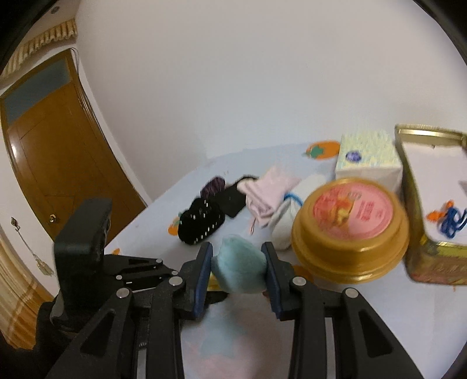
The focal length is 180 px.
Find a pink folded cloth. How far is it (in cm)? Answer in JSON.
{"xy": [270, 191], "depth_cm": 21.9}
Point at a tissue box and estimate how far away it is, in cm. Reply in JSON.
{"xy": [368, 157], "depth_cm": 18.0}
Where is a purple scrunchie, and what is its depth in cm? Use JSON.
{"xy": [214, 187], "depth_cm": 35.9}
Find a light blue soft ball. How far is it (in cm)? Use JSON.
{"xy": [238, 270], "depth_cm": 10.0}
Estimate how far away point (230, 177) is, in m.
0.437
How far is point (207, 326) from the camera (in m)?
0.156
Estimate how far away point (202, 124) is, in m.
0.582
